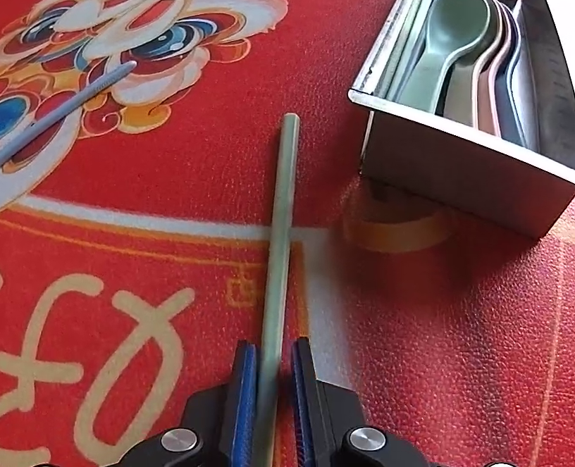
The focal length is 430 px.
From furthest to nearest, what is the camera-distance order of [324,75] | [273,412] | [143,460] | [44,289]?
1. [324,75]
2. [44,289]
3. [273,412]
4. [143,460]

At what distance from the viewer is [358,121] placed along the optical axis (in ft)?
0.629

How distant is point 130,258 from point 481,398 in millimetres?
129

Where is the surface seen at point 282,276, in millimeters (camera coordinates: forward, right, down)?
(145, -2, 14)

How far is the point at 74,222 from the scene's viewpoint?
157mm

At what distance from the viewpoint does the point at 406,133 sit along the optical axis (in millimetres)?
144

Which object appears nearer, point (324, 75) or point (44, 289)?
point (44, 289)

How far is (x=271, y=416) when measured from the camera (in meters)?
0.119

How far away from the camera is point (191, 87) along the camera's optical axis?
20.5 cm

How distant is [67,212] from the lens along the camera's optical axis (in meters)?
0.160

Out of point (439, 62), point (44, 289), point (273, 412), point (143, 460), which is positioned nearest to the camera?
point (143, 460)

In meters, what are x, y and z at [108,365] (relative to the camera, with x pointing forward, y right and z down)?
(0.126, -0.057, 0.042)

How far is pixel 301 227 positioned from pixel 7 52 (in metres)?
0.251

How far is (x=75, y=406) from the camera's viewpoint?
0.384ft

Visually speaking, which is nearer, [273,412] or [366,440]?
[366,440]

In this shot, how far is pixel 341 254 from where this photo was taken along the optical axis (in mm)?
151

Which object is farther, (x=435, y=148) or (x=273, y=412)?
(x=435, y=148)

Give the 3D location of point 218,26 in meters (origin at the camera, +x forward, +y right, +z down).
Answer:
(0.243, -0.041, -0.127)

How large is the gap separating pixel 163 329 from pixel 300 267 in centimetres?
5.0

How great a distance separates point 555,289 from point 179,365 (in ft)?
0.458

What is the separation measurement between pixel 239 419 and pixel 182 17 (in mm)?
249

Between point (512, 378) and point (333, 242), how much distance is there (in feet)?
0.259

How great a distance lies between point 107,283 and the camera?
5.61 inches
